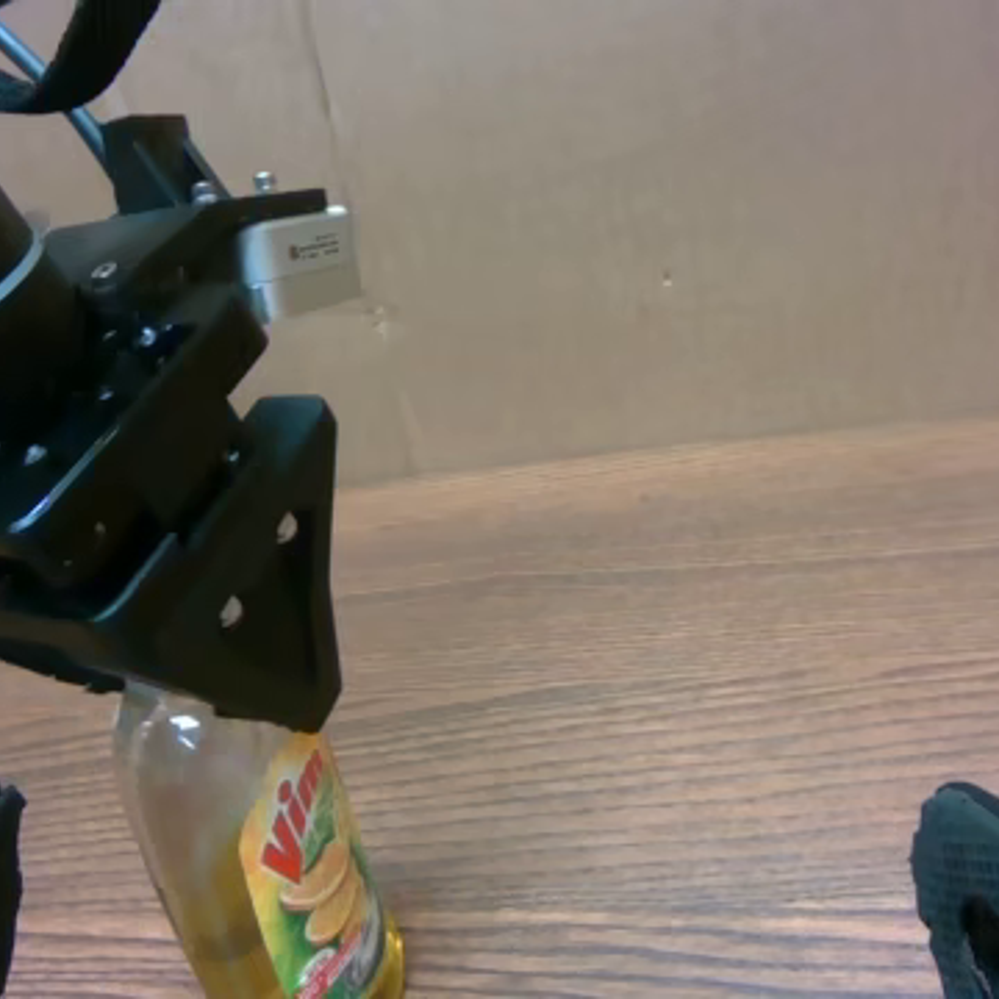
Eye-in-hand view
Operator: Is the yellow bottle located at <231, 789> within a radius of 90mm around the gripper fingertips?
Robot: no
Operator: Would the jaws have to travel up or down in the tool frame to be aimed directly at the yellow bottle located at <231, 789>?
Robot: down
